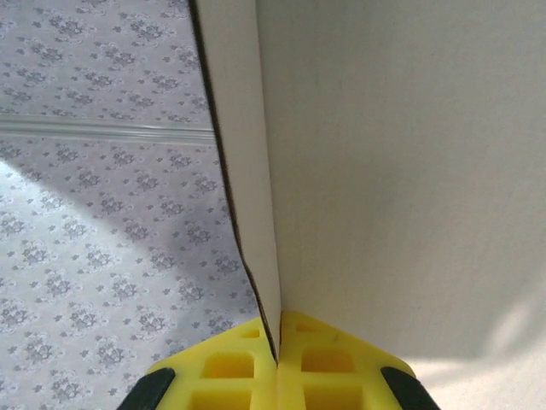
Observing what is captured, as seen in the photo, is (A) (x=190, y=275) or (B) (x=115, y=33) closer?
(B) (x=115, y=33)

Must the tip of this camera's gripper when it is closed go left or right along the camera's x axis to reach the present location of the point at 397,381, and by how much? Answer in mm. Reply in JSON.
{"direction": "right", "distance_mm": 21}

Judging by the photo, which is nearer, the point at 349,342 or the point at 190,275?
the point at 349,342

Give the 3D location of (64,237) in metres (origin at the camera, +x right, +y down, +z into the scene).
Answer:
(-0.436, 0.067, 0.686)

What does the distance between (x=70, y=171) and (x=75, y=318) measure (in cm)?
32.7

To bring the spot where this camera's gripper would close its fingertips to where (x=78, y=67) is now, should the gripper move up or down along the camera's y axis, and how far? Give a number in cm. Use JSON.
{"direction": "up", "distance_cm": 29.4}

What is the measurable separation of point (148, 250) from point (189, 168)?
0.203 m

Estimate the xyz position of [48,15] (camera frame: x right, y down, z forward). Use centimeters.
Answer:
(-35.8, -30.0, 52.3)

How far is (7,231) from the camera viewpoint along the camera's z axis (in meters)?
0.689

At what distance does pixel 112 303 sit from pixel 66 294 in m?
0.095

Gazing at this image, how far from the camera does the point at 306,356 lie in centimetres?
7.1

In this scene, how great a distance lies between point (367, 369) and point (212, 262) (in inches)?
24.86

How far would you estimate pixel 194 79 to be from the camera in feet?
2.086

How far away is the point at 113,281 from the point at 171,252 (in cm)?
12.5

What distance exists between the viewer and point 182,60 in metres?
0.595

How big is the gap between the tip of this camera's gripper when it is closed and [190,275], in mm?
601

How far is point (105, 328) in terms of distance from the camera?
61.9cm

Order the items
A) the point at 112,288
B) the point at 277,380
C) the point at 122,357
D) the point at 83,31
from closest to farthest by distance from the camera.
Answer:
the point at 277,380
the point at 83,31
the point at 122,357
the point at 112,288

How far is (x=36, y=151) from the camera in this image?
0.765 m

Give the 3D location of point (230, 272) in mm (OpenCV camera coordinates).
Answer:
(-87, 133, 665)

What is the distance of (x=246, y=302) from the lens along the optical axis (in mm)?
643

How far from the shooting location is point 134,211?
28.05 inches

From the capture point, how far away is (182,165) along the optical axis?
758 mm

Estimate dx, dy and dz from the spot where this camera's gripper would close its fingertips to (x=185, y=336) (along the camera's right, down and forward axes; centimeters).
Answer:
(-16.6, 20.9, 52.3)

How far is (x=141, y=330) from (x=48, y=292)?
0.667ft

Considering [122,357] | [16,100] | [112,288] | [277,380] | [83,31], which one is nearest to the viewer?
[277,380]

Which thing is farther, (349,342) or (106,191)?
(106,191)
